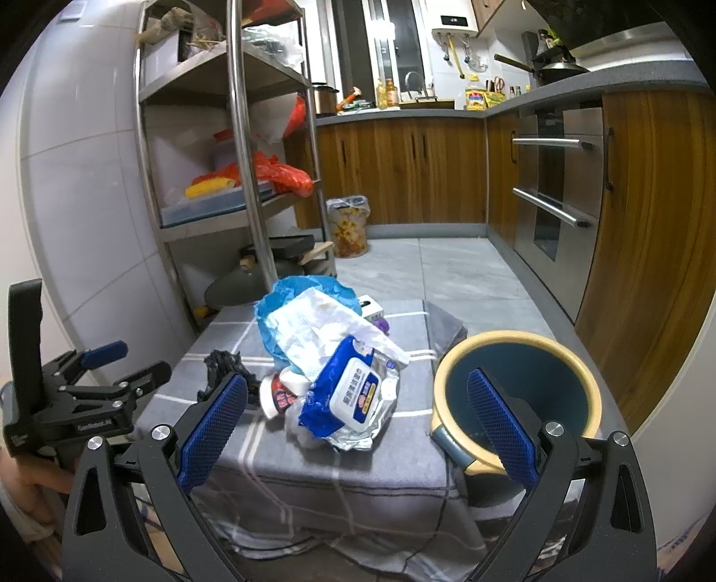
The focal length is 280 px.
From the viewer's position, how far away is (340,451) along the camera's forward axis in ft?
0.910

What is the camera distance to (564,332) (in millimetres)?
671

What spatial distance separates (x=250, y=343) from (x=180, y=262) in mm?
486

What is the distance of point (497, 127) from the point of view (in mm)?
1062

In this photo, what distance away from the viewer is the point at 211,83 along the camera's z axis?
2.045 ft

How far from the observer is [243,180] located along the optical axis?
0.516 m

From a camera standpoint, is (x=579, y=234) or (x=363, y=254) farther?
(x=363, y=254)

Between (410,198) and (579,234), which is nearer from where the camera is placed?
(579,234)

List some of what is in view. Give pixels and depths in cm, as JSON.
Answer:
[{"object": "wipes pack", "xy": [354, 394], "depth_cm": 33.0}]

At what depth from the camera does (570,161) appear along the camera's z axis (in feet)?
1.757

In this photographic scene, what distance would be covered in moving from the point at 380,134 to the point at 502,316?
1169 mm

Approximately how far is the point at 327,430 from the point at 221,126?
1.171m

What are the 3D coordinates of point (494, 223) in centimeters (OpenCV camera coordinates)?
(76.5, -41.1, 138.8)

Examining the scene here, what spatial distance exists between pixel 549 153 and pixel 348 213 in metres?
0.975

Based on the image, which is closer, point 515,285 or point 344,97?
point 515,285

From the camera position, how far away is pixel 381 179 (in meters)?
1.505

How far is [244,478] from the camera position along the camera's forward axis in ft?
0.991

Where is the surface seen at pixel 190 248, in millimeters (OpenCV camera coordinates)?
(-581, -165, 818)
